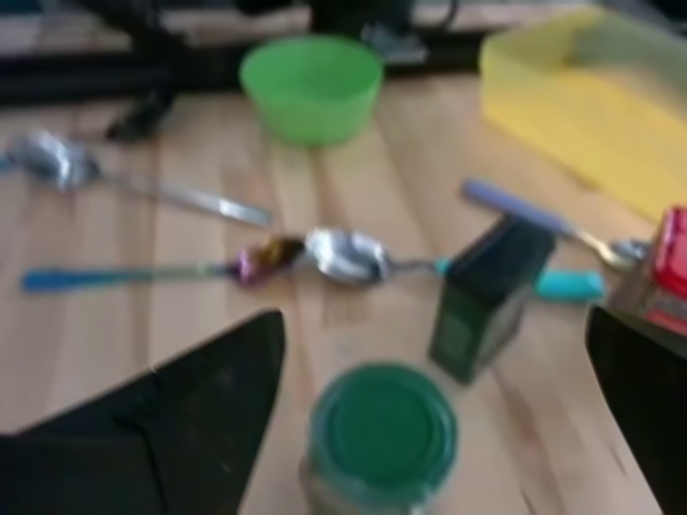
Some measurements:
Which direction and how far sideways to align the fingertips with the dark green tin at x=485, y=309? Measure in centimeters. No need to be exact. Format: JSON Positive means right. {"right_cm": 3}
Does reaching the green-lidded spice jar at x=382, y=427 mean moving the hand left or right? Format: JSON {"result": "left"}
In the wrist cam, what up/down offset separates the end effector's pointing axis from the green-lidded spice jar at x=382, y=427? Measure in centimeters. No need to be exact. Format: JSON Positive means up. {"up_cm": -4}
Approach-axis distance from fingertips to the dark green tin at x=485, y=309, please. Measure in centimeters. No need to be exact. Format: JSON {"result_cm": 10}
